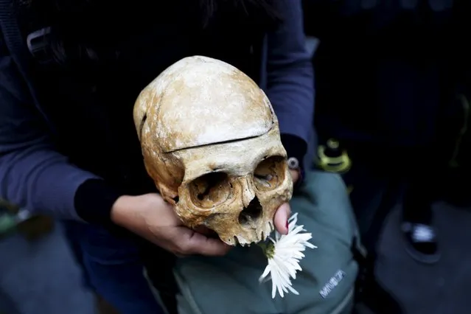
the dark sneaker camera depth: 2.04 metres
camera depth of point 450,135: 1.94 metres
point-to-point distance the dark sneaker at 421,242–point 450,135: 0.32 metres
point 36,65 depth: 1.05 metres
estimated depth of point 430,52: 1.67 metres
